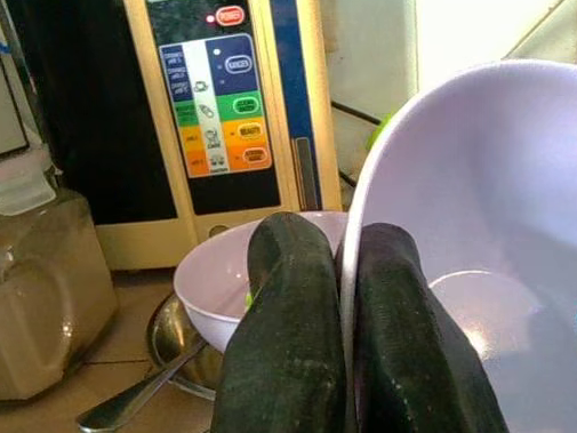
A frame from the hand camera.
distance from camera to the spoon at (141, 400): 0.222 meters
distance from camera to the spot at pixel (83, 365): 0.319 meters
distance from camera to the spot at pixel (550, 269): 0.155 meters
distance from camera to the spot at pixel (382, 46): 0.480 meters
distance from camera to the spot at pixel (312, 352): 0.061 meters
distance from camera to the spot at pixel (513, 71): 0.126 meters
